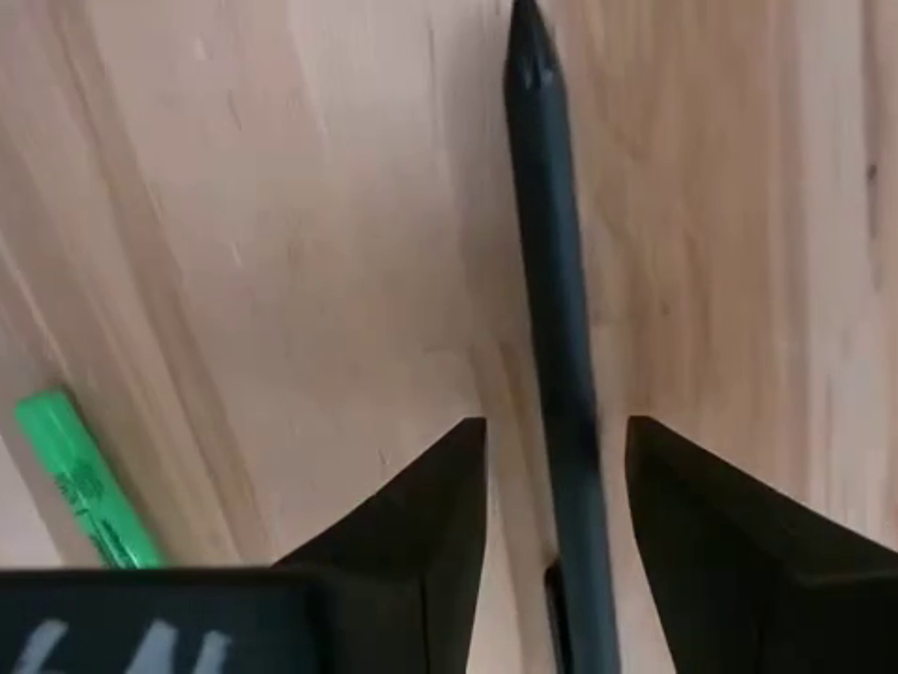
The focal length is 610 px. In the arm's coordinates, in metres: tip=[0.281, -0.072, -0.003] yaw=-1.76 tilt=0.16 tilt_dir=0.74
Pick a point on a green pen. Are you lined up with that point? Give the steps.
Green pen: pixel (86, 476)
Going straight down, the gripper lands at: (565, 435)
Error right in the image: about -0.098 m
Error up in the image: about -0.014 m
Image right, in the arm's axes = (cos(yaw), sin(yaw)) = (cos(-1.76), sin(-1.76)) = (-0.188, -0.982)
Image up, in the arm's axes = (-sin(yaw), cos(yaw)) = (0.982, -0.188)
Move = error right * image right + error up * image up = -0.098 * (-0.188, -0.982) + (-0.014) * (0.982, -0.188) = (0.005, 0.099) m
Target = tip + move = (0.281, -0.072) + (0.005, 0.099) = (0.286, 0.027) m
Distance to move = sqrt(0.005^2 + 0.099^2) = 0.099 m
Lined up (within 0.02 m)? 0.099 >= 0.02, so no
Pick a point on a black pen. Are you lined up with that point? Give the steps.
Black pen: pixel (550, 281)
Going straight down, the gripper lands at: (565, 435)
Error right in the image: about -0.003 m
Error up in the image: about 0.029 m
Image right, in the arm's axes = (cos(yaw), sin(yaw)) = (cos(-1.76), sin(-1.76)) = (-0.188, -0.982)
Image up, in the arm's axes = (-sin(yaw), cos(yaw)) = (0.982, -0.188)
Move = error right * image right + error up * image up = -0.003 * (-0.188, -0.982) + 0.029 * (0.982, -0.188) = (0.029, -0.003) m
Target = tip + move = (0.281, -0.072) + (0.029, -0.003) = (0.310, -0.075) m
Distance to move = sqrt(0.029^2 + (-0.003)^2) = 0.029 m
Lined up (within 0.02 m)? 0.029 >= 0.02, so no
